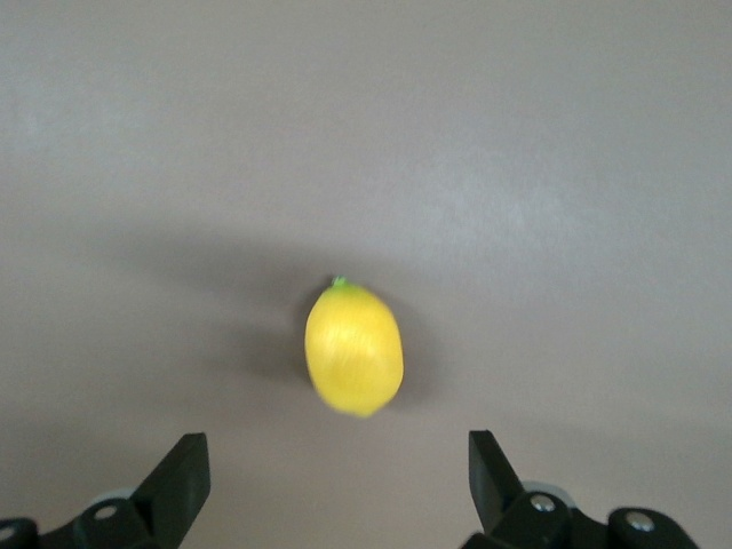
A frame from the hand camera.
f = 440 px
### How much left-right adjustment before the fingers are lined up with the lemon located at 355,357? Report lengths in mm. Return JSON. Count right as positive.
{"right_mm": 4}

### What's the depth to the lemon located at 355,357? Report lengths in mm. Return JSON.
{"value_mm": 266}

